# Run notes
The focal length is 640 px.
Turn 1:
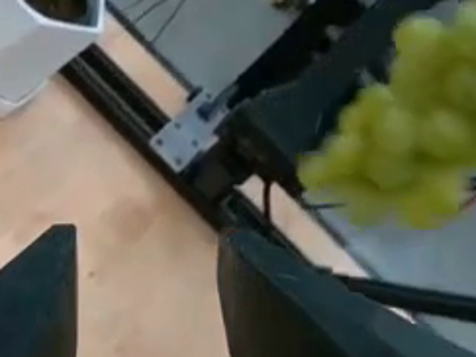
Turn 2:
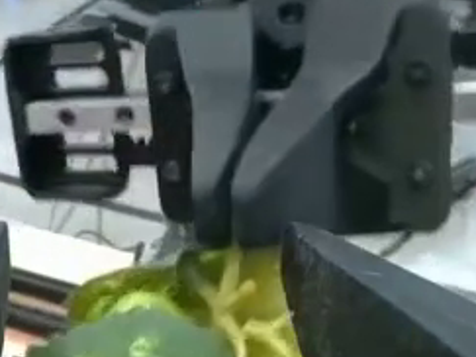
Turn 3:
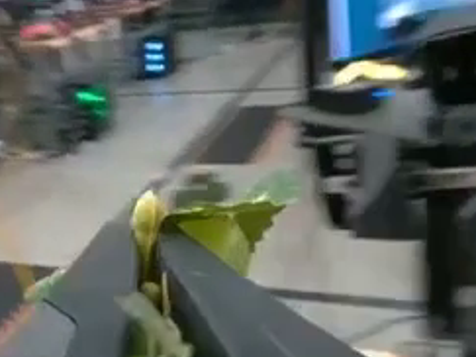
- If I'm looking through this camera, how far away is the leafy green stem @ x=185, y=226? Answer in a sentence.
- That's 99 millimeters.
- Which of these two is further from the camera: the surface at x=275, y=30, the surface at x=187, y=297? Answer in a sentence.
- The surface at x=275, y=30 is farther.
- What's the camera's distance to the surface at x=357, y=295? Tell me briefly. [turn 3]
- 2792 millimeters or so.
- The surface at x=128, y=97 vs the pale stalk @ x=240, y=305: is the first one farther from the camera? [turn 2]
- Yes
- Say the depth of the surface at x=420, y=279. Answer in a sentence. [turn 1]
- I'd estimate 2970 millimeters.
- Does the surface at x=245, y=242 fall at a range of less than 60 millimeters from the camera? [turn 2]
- No
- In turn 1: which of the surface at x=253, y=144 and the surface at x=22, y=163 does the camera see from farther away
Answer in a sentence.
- The surface at x=253, y=144 is the more distant one.
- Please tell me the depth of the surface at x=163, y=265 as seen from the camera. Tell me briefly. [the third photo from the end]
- Depth: 667 millimeters.
